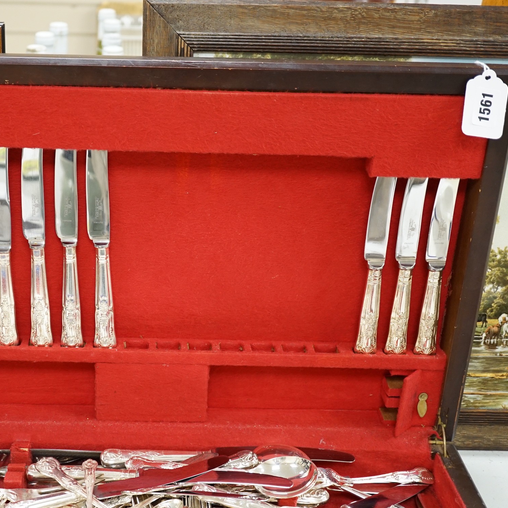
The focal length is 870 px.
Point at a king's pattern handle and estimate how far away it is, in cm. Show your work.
Position in the image: (103, 302)
Edge pixels: (101, 247), (104, 346)
Apparent size = sqrt((104 - 101)^2 + (346 - 247)^2) = 99 px
Real size: about 9.5 cm
Depth = focal length * real size / apparent size = 870 * 9.5 / 99 = 83.5 cm
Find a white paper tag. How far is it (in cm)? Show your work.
Position in the image: (485, 105)
Edge pixels: (482, 137), (486, 64)
Apparent size = sqrt((486 - 482)^2 + (137 - 64)^2) = 73 px
Real size: about 6.2 cm
Depth = focal length * real size / apparent size = 870 * 6.2 / 73 = 73.9 cm
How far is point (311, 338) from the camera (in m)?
0.86
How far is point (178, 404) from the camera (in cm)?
85.3
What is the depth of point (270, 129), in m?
0.75
